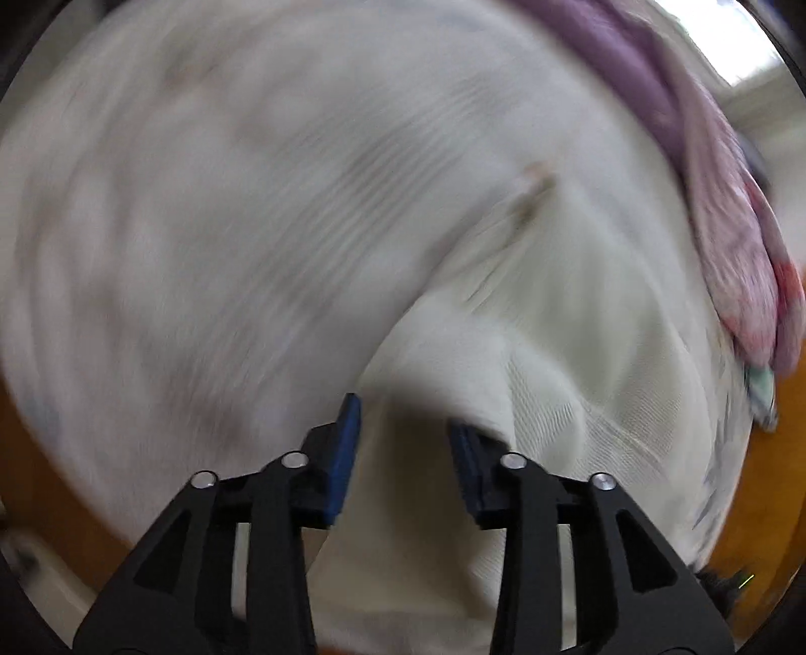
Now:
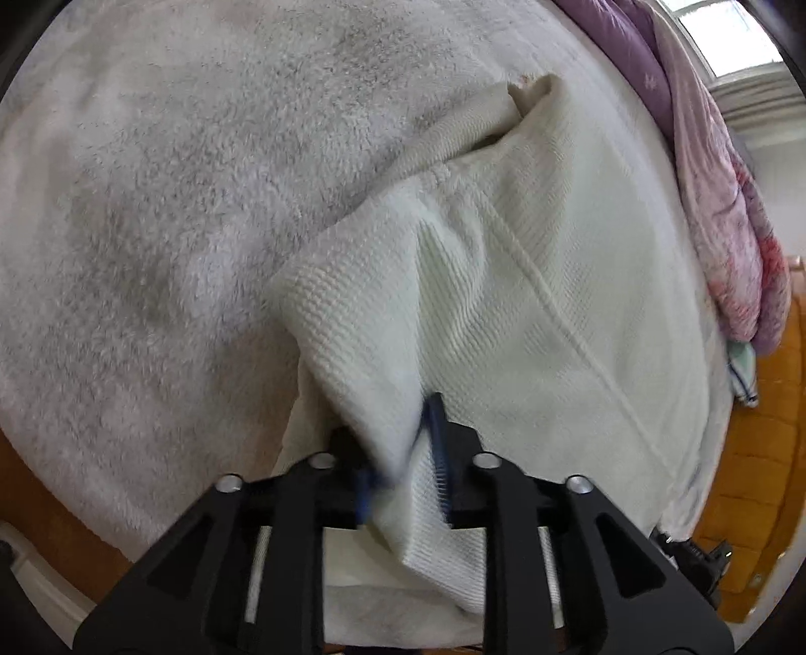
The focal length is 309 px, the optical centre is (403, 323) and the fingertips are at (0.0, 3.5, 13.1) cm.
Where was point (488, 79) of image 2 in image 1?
[495, 183]
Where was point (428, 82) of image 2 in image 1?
[439, 202]
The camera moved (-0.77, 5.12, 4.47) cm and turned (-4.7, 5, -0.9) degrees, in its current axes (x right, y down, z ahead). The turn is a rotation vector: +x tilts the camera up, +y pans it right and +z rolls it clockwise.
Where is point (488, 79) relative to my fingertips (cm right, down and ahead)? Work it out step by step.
In image 1: (495, 183)
Lens distortion: too large to triangulate
Depth by eye ≈ 16.5 cm
Right of the camera ≈ 6.1 cm
Down from the camera ≈ -17.6 cm
Offset = (right, down, depth) - fingertips = (6.1, -17.6, 16.5) - (0.0, 3.5, 13.1) = (6.1, -21.1, 3.4) cm
Between the fingers? no
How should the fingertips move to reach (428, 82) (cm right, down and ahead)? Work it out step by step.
In image 1: (439, 202)
Lens distortion: too large to triangulate
Depth by eye ≈ 14.6 cm
Right of the camera ≈ 1.5 cm
Down from the camera ≈ -14.7 cm
Offset = (right, down, depth) - fingertips = (1.5, -14.7, 14.6) - (0.0, 3.5, 13.1) = (1.5, -18.2, 1.5) cm
Between the fingers? no
